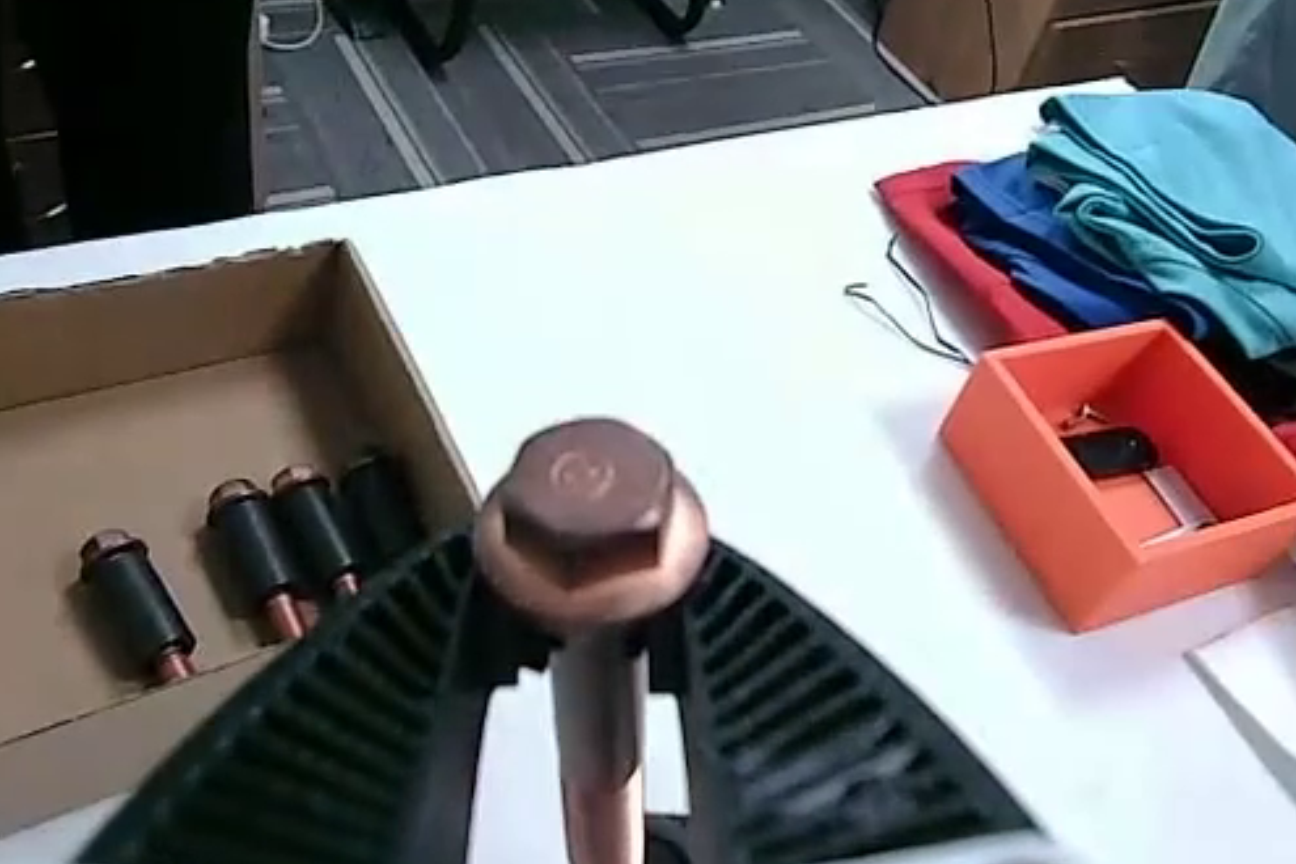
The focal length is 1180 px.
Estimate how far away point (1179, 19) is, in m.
1.859
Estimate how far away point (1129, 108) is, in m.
0.599
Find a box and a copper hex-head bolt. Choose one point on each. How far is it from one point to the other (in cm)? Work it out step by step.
Box: at (1082, 532), depth ≈ 43.0 cm
Copper hex-head bolt: at (595, 527), depth ≈ 10.0 cm
Gap across the image ≈ 17.2 cm
Depth gap = 43.0 - 10.0 = 33.0 cm
Total distance = √(gap across the image² + depth gap²) = √(17.2² + 33.0²) = 37.2 cm
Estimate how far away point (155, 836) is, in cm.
8.3
